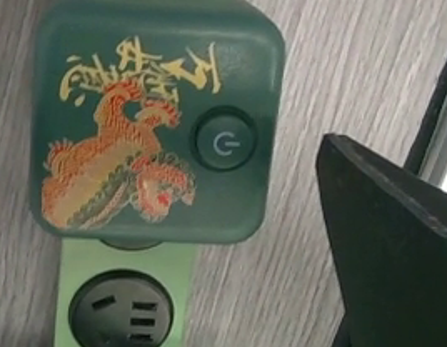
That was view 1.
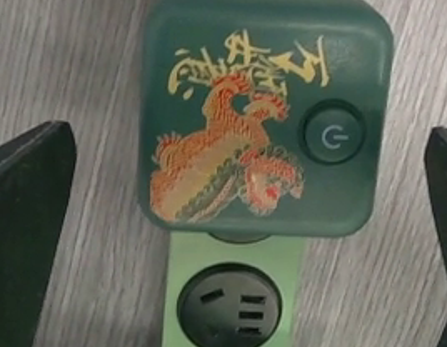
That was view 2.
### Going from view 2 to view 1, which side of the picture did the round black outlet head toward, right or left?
left

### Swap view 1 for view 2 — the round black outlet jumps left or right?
right

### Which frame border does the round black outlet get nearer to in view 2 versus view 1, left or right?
right

